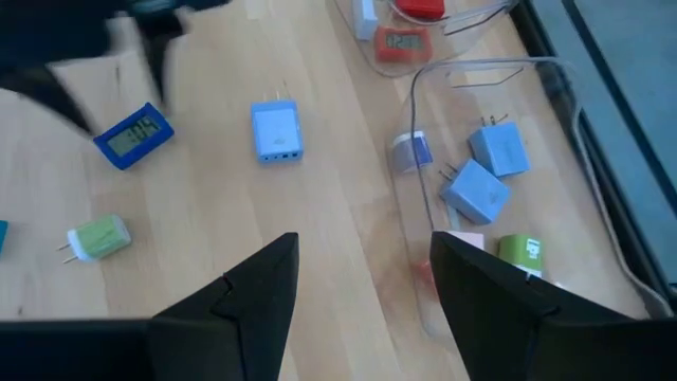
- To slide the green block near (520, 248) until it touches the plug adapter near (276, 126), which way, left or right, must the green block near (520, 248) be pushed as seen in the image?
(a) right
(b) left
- b
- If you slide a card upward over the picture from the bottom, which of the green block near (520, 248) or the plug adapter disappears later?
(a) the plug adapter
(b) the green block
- a
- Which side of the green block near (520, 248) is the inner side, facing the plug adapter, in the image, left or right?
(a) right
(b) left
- b
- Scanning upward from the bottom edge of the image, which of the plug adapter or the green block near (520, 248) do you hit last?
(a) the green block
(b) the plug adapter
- b
